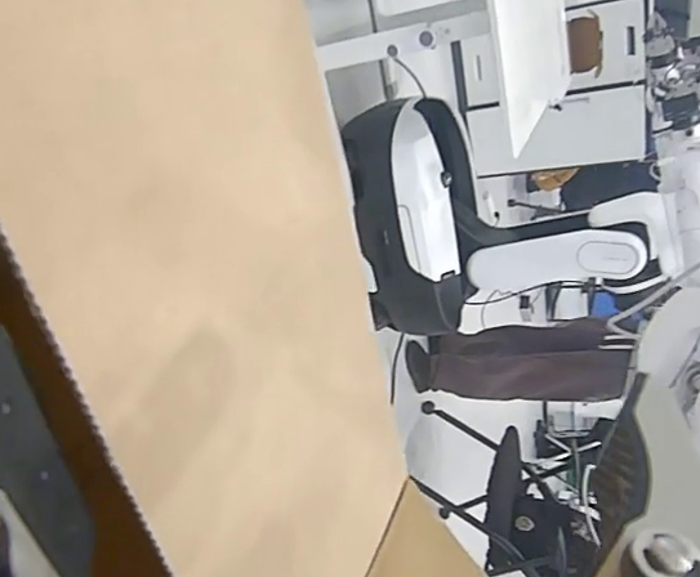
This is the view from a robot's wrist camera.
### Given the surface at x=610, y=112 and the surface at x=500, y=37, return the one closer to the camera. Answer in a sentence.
In the comparison between the surface at x=610, y=112 and the surface at x=500, y=37, the closer to the camera is the surface at x=500, y=37.

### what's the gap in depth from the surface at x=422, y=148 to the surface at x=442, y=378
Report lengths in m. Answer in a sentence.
The offset in depth of the surface at x=442, y=378 relative to the surface at x=422, y=148 is 0.79 metres.

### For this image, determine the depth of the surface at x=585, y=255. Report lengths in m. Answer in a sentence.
The distance from the camera to the surface at x=585, y=255 is 1.82 metres.

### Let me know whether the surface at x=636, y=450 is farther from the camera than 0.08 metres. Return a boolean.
true

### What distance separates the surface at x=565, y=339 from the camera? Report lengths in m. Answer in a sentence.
The surface at x=565, y=339 has a depth from the camera of 2.53 metres.

